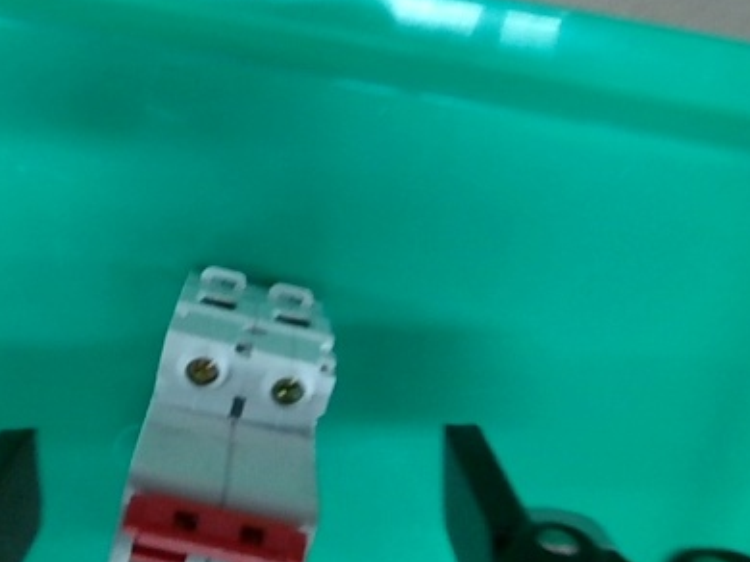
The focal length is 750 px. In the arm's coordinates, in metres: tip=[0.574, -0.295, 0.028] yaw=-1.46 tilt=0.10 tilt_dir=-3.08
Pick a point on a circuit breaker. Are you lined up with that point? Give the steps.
Circuit breaker: pixel (231, 478)
Where the gripper would land: (240, 445)
Error right in the picture ≈ 0.000 m
Error up in the picture ≈ 0.011 m (measured in the arm's xy plane; from this camera angle, the point appears below the landing spot)
Picture right, in the arm's axes = (cos(yaw), sin(yaw)) = (cos(-1.46), sin(-1.46)) = (0.111, -0.994)
Picture up, in the arm's axes = (-sin(yaw), cos(yaw)) = (0.994, 0.111)
Move = error right × picture right + error up × picture up = 0.000 × (0.111, -0.994) + 0.011 × (0.994, 0.111) = (0.011, 0.001) m
Target = tip + move = (0.574, -0.295) + (0.011, 0.001) = (0.585, -0.294) m
Length of the move = √(0.011² + 0.001²) = 0.011 m
Lined up (within 0.02 m)? 0.011 < 0.02, so yes
